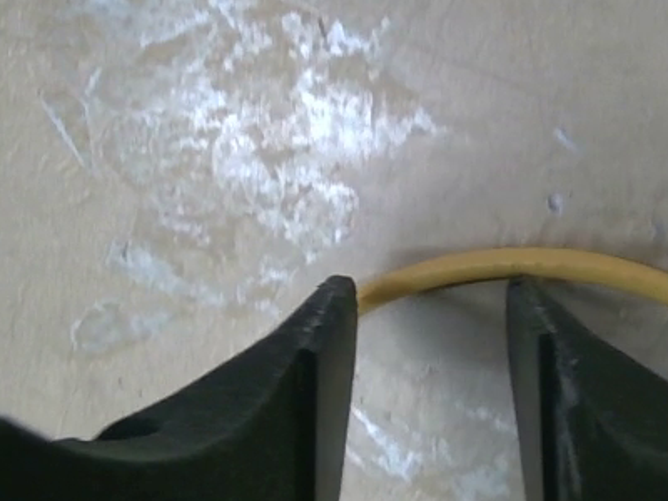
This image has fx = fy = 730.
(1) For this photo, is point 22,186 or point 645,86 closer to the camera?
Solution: point 645,86
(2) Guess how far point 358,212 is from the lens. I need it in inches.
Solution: 6 inches
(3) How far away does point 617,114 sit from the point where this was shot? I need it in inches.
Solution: 5 inches
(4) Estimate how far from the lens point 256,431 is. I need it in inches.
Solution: 3 inches
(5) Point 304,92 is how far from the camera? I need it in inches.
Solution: 6 inches
